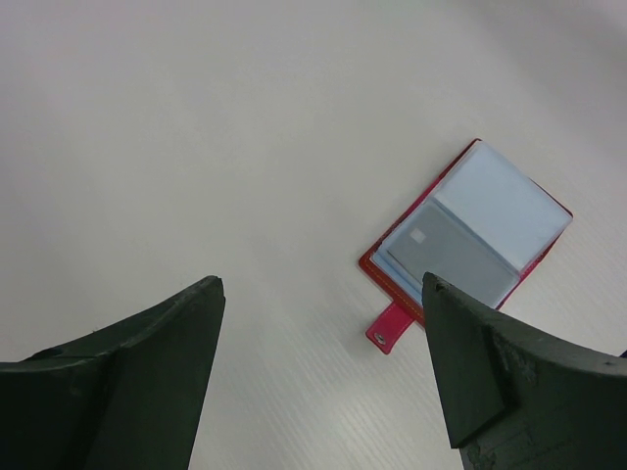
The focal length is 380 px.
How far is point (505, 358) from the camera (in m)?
0.080
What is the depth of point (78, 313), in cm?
28.9
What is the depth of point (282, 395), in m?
0.276
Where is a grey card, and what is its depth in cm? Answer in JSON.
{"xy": [446, 257], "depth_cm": 29.4}
